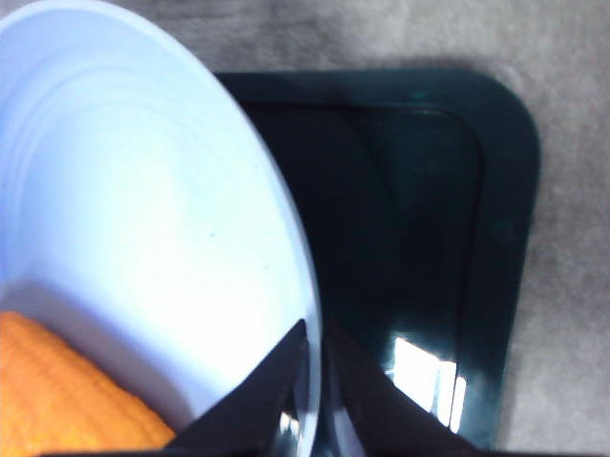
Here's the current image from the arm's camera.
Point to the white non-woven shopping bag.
not visible
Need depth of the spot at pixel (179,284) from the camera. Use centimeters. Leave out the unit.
15.6
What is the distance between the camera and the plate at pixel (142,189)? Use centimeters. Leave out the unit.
15.8
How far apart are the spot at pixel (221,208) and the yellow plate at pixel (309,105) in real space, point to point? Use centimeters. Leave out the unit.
no yellow plate visible
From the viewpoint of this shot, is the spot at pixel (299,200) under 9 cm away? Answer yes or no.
no
